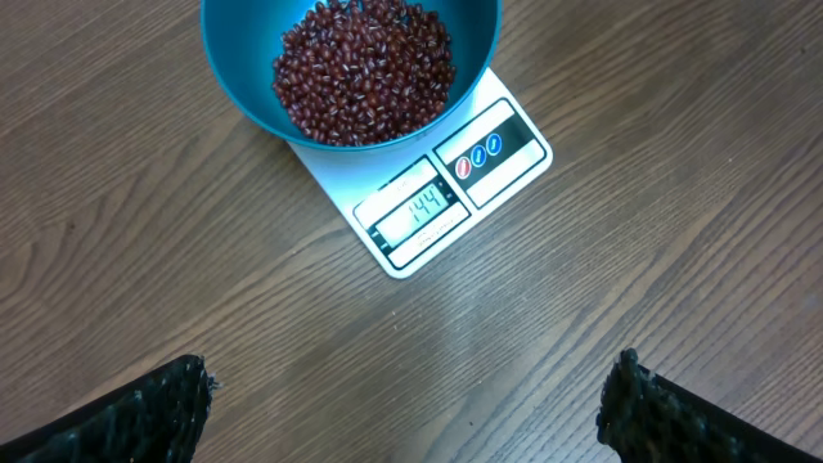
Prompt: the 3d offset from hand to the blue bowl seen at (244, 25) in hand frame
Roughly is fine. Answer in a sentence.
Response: It's 11 centimeters left, 7 centimeters up and 22 centimeters forward.

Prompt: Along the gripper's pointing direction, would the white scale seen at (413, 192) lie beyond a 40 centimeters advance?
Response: no

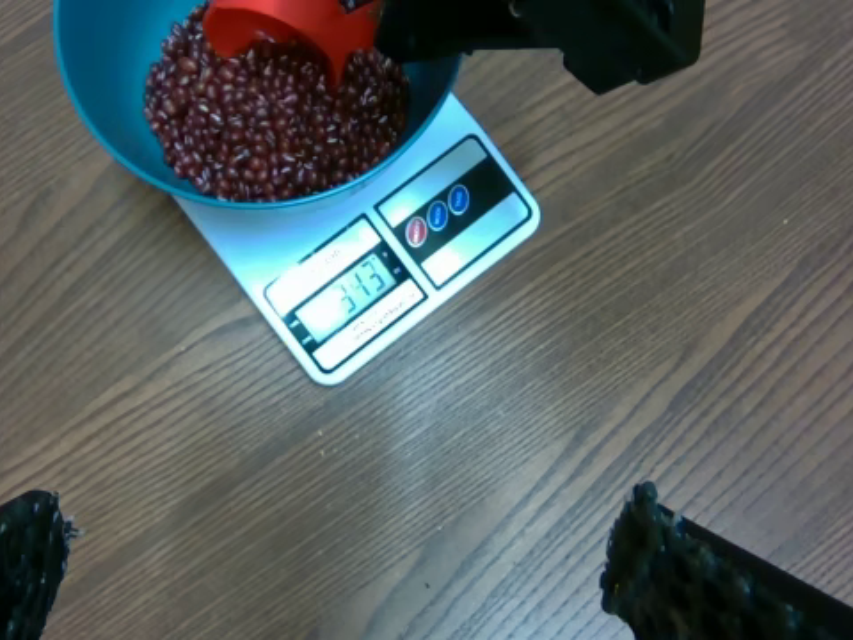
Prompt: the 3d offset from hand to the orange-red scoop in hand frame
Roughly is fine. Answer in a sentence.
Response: It's 3 centimeters left, 8 centimeters up and 22 centimeters forward.

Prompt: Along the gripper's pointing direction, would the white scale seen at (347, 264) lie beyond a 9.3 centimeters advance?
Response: yes

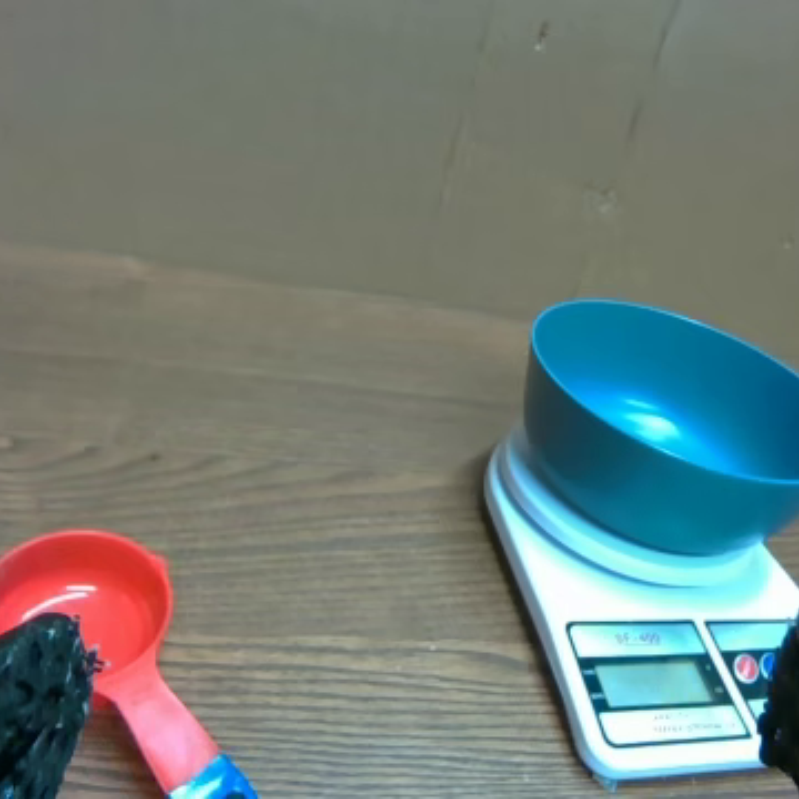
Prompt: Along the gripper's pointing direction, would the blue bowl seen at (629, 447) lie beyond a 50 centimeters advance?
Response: no

